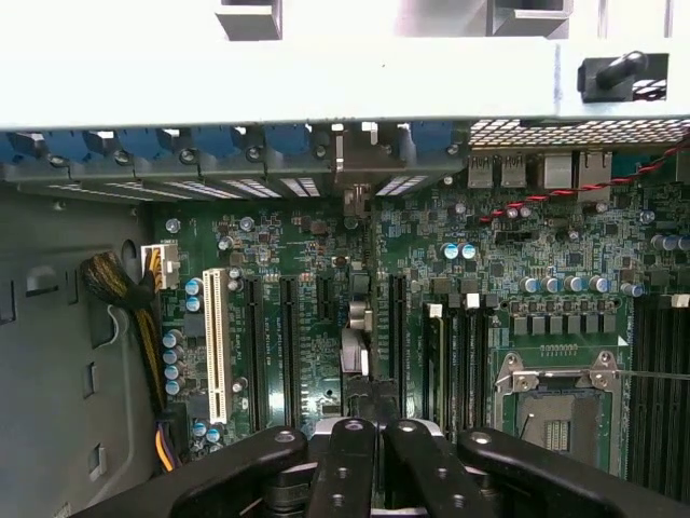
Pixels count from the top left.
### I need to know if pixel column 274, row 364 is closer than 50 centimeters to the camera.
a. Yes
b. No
a.

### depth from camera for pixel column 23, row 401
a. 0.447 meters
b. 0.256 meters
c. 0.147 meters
c.

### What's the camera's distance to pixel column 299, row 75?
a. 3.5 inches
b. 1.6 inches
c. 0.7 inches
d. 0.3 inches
a.

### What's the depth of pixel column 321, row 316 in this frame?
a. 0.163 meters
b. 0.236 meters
b.

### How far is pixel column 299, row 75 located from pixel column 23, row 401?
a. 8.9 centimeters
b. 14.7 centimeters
b.

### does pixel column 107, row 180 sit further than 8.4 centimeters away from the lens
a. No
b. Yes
b.

